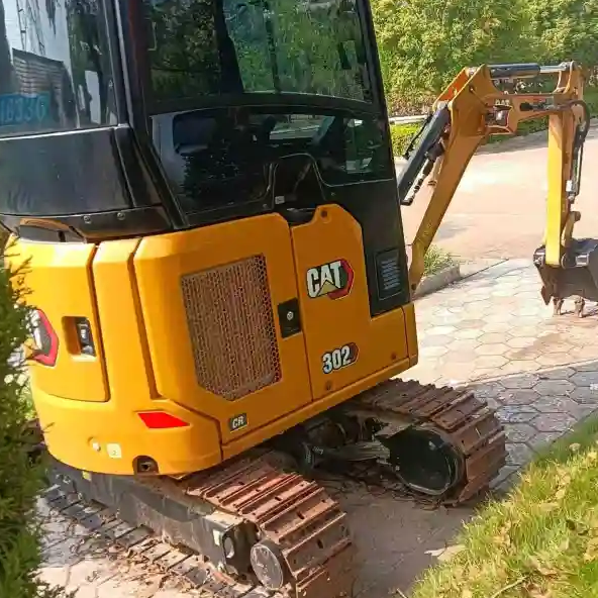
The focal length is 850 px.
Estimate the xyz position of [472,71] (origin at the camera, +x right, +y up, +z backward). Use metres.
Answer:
(1.24, 1.63, -6.00)

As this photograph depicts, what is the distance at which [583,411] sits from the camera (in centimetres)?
586

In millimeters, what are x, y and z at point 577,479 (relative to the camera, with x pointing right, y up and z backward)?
(1420, -920, -4311)

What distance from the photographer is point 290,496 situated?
3.93m

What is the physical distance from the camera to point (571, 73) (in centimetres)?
693

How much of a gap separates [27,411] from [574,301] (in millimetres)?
6680

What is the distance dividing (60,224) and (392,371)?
202 cm

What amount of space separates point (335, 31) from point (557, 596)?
286cm

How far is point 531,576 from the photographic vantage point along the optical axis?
3.59 meters

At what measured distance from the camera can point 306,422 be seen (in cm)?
476

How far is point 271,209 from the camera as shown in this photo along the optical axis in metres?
4.08

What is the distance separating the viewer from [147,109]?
3525 millimetres

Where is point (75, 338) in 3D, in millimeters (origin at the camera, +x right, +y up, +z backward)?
(-1035, -184, -3957)

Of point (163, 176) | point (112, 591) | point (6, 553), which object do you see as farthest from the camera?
point (112, 591)

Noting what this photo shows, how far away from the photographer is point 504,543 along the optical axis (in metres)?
3.88

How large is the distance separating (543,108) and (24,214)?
4364mm

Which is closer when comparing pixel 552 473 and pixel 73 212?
pixel 73 212

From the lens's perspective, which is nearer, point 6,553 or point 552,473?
point 6,553

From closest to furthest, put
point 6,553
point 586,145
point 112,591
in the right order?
point 6,553 < point 112,591 < point 586,145

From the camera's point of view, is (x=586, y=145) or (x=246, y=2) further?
(x=586, y=145)

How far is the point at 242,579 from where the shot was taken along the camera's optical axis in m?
4.13

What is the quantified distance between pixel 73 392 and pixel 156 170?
45.9 inches

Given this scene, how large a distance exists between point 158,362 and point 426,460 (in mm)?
1793
